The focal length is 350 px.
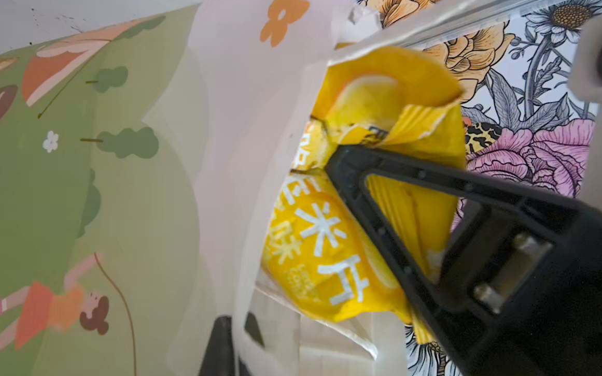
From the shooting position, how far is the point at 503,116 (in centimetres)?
69.8

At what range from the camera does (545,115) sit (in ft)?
2.198

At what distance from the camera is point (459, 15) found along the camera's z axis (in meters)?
0.699

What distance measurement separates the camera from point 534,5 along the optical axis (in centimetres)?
66.5

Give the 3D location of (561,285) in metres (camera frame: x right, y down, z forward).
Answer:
(0.081, 0.027, 0.135)

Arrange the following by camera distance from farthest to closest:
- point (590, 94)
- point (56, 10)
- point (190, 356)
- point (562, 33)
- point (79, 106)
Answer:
point (562, 33) > point (56, 10) > point (590, 94) > point (79, 106) > point (190, 356)

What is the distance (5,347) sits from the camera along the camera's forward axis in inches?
4.40

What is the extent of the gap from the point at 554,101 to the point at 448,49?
19.0 cm

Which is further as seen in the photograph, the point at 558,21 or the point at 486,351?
the point at 558,21

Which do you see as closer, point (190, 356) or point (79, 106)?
point (190, 356)

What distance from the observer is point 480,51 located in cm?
71.1

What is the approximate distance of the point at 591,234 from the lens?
131mm

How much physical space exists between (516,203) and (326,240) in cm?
6.8

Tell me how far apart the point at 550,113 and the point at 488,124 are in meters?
0.087

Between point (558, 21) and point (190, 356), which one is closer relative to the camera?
point (190, 356)

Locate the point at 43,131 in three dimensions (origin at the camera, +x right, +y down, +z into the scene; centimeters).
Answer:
(-11.6, -2.3, 13.7)

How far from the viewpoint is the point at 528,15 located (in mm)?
675

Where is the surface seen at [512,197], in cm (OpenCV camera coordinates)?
(7.1, 0.2, 13.9)

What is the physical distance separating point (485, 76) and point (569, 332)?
2.213 ft

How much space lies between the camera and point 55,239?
0.118 m

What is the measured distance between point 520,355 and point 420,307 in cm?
2.9

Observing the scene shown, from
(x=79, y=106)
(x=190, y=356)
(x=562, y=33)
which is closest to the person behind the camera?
(x=190, y=356)

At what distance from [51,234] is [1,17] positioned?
0.792ft
